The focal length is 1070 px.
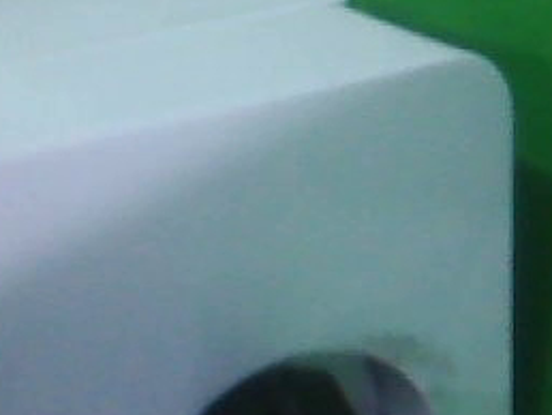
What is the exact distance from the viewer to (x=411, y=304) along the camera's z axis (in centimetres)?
10.6

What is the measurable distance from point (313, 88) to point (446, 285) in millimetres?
25

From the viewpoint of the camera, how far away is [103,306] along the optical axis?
0.092 metres

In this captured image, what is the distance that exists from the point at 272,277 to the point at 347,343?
1.1 centimetres

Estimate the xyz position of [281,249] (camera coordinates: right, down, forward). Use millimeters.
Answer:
(0, 4, 98)

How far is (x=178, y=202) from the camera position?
0.093 meters

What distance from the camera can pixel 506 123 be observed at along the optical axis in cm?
10.6

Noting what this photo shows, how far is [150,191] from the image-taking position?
9.1 cm

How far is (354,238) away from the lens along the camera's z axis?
101 mm

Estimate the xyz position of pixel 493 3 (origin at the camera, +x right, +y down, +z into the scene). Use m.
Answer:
(0.026, -0.024, 0.128)

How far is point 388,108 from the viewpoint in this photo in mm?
100

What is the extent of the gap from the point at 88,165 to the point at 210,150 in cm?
1.1

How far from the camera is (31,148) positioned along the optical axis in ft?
0.284

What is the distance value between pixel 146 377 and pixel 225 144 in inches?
0.87

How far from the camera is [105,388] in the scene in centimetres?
9.4

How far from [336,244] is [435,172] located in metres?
0.012

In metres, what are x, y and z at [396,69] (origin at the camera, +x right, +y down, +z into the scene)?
(0.011, -0.013, 0.101)
